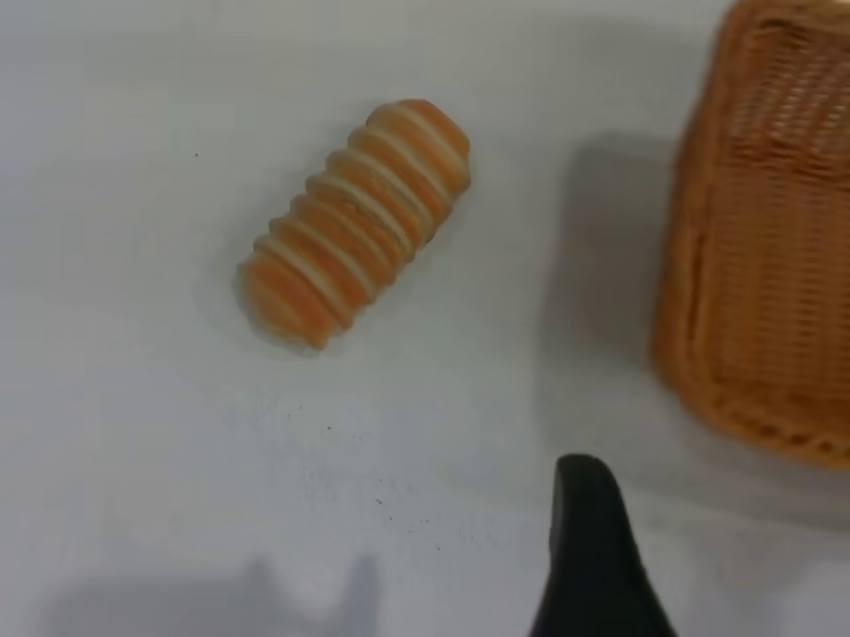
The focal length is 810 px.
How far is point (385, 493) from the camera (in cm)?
33.6
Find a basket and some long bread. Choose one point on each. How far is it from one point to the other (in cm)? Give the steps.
Basket: pixel (765, 239), depth ~ 40.9 cm
Long bread: pixel (355, 219), depth ~ 31.4 cm
Offset in the image plane ~ 19.5 cm
Depth offset = 40.9 - 31.4 = 9.5 cm
Straight-line distance = sqrt(offset in the image plane**2 + depth offset**2) = sqrt(19.5**2 + 9.5**2) = 21.7 cm
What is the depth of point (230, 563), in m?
0.31
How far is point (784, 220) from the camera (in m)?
0.41
